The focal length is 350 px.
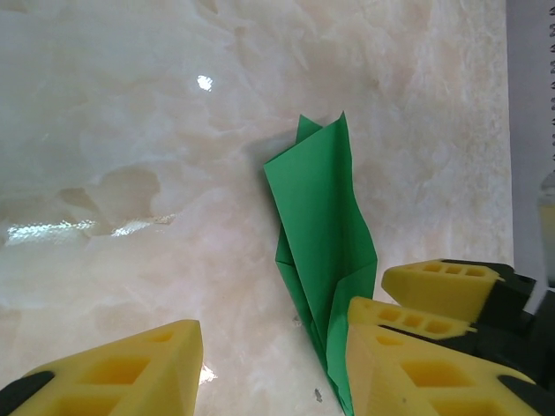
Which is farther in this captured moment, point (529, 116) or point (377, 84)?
point (529, 116)

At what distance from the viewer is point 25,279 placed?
0.122 m

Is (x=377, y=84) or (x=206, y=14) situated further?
(x=377, y=84)

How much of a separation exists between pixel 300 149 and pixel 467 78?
0.320 m

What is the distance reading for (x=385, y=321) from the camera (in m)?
0.149

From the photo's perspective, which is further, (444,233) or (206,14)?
(444,233)

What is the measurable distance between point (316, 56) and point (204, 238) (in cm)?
14.3

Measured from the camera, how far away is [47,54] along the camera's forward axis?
128 mm

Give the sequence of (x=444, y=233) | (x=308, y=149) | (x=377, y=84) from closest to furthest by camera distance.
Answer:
1. (x=308, y=149)
2. (x=377, y=84)
3. (x=444, y=233)

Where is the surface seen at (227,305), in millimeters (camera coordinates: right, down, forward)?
(-26, 51, 180)

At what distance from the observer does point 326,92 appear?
237 mm

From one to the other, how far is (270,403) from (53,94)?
0.622 ft

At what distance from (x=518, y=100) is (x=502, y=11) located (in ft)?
0.521

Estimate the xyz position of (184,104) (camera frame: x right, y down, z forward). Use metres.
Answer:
(-0.044, -0.049, 0.166)

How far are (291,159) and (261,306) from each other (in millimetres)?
87

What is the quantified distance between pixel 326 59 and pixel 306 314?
171 millimetres

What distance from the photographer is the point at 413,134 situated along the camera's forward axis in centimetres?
32.1

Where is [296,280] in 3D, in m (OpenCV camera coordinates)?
(0.011, 0.045, 0.214)

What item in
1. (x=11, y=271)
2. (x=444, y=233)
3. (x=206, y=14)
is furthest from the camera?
(x=444, y=233)

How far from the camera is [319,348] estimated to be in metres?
0.226

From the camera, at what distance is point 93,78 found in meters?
0.138

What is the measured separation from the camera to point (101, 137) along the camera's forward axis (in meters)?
0.140

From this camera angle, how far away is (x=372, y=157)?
27.4 cm
